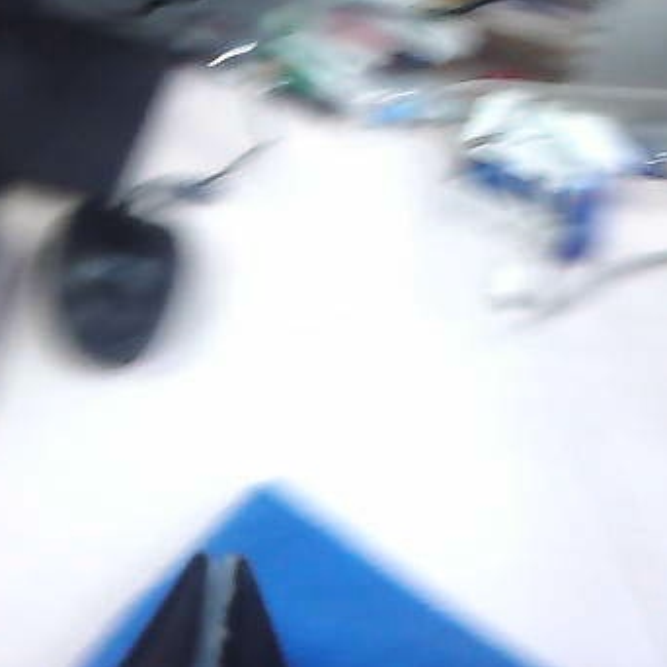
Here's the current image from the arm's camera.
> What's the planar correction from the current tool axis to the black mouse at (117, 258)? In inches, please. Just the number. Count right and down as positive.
[-2.9, 4.9]
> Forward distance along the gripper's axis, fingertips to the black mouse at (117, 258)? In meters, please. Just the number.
0.261
